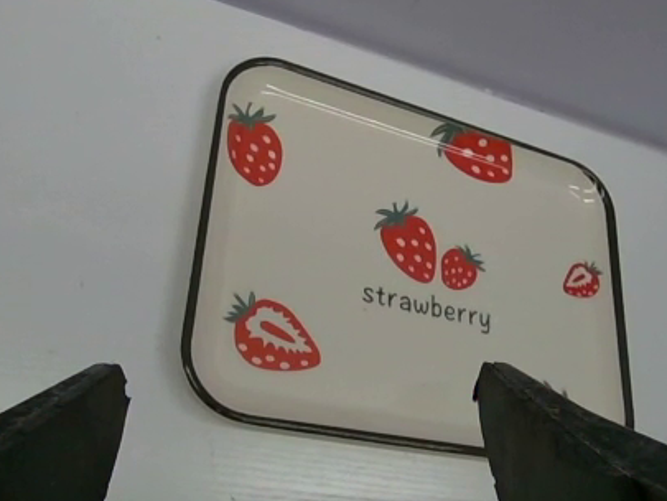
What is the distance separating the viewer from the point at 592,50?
1.783ft

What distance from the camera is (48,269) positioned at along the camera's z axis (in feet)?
1.23

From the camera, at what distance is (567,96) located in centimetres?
59.6

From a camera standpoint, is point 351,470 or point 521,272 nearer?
point 351,470

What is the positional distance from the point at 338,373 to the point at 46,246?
0.647 feet

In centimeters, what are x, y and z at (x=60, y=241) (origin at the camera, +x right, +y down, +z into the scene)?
(-16.4, -0.5, 38.5)

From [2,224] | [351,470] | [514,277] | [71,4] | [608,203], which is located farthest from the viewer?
[608,203]

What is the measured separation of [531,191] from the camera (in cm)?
55.4

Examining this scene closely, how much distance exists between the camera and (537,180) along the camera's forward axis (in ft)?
1.84

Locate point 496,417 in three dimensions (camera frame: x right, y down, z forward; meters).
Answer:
(0.035, 0.035, 0.134)

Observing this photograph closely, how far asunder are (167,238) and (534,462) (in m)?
0.34

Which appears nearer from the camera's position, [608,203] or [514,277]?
[514,277]

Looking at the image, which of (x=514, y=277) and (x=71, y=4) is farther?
(x=514, y=277)

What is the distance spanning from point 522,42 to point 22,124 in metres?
0.38

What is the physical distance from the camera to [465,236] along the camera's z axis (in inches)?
20.04

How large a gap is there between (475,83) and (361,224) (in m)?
0.19

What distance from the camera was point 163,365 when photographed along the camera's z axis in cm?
38.1

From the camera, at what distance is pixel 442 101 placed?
1.816ft

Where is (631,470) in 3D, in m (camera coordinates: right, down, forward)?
(0.039, 0.028, 0.081)

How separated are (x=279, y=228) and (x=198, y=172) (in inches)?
2.59

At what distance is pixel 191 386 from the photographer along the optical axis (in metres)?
0.37

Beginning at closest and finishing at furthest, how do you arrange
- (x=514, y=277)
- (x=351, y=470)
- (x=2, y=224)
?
(x=2, y=224) < (x=351, y=470) < (x=514, y=277)

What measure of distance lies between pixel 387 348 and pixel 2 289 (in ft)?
0.81
